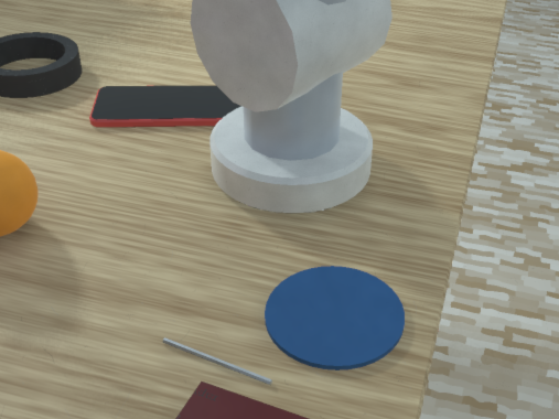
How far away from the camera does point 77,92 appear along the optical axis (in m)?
0.756

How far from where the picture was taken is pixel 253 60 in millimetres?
533

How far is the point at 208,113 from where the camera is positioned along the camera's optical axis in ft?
2.324

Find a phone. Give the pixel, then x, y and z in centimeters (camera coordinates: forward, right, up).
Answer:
[160,106], at (71.8, -11.3, 9.8)

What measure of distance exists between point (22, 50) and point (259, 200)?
14.60 inches

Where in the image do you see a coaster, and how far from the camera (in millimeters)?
[334, 318], 497 millimeters

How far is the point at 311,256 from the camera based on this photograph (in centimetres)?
55.4

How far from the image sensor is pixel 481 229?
67.94 inches

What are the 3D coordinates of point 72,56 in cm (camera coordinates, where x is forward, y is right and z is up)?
(76.5, -20.7, 15.3)

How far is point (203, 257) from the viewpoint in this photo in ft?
1.817

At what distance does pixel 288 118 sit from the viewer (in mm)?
572

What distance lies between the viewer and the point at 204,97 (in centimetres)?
73.3

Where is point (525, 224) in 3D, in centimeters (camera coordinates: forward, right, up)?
(174.2, 58.9, -3.6)

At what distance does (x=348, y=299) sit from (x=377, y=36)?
20.7 cm
